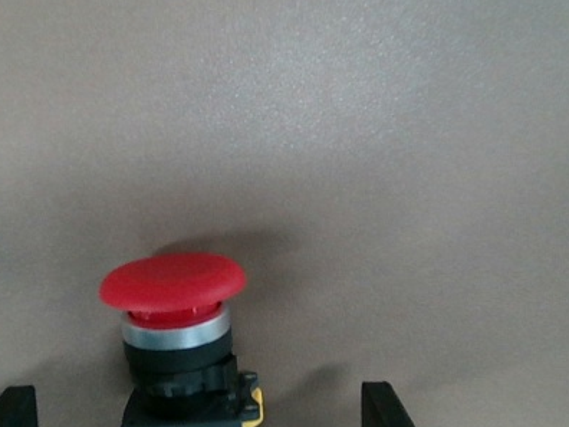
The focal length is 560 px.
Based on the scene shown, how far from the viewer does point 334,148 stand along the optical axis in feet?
0.562

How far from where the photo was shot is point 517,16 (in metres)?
0.172

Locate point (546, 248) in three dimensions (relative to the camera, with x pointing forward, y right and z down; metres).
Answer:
(0.180, 0.081, 0.011)

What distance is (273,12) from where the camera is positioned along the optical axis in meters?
0.165

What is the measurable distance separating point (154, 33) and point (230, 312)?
0.292ft

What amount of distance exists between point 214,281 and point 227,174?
0.034m

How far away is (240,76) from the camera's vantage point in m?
0.166

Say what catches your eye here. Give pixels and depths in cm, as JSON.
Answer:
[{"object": "small red-capped push button", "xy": [173, 342], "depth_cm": 15.0}]

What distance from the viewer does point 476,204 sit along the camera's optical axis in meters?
0.177

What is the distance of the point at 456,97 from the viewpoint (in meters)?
0.173

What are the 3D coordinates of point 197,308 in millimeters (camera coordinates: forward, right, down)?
(154, -24, 26)

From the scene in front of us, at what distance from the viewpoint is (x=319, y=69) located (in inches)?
6.62

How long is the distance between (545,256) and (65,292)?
15.0 cm

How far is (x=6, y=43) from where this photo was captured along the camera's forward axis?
0.159 meters

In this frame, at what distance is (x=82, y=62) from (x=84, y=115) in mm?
16
